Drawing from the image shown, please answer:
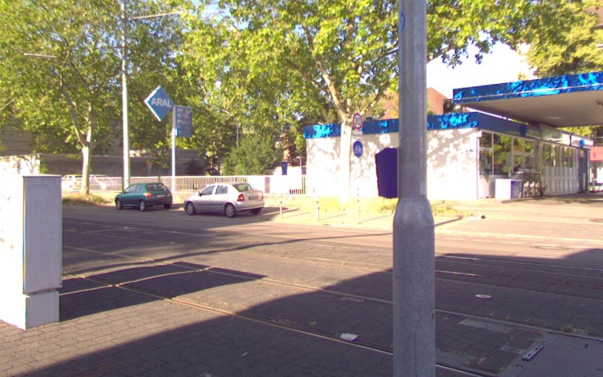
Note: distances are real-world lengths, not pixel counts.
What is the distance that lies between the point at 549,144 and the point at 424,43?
3434 cm

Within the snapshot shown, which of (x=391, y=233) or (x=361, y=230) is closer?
(x=391, y=233)

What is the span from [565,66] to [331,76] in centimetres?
4006

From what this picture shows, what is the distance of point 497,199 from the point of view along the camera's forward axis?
2382 centimetres

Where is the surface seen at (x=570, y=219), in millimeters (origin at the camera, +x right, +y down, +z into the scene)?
(8741, 964, 17200)

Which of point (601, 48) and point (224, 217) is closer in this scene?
point (224, 217)

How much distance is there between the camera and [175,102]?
35921 mm

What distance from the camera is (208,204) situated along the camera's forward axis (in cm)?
2197

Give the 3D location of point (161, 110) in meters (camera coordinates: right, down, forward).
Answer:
(-8.44, -4.57, 30.19)

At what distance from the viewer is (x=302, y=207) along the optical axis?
22.6m

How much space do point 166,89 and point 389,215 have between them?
21856 mm

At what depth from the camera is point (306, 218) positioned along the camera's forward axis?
20095 mm

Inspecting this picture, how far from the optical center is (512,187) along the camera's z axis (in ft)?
78.6

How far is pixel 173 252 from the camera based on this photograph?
31.1 feet

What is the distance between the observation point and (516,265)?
26.6ft

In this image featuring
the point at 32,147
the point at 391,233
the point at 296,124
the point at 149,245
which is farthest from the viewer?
the point at 32,147

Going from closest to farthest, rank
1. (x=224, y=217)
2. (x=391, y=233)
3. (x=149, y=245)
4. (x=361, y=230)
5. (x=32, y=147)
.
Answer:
(x=149, y=245)
(x=391, y=233)
(x=361, y=230)
(x=224, y=217)
(x=32, y=147)

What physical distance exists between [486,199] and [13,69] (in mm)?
27358

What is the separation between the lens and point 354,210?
20990mm

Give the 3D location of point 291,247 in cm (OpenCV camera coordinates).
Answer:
(-20, 111, 1010)

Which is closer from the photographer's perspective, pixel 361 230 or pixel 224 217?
pixel 361 230

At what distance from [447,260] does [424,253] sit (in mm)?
841

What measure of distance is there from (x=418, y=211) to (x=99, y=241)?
1199 cm
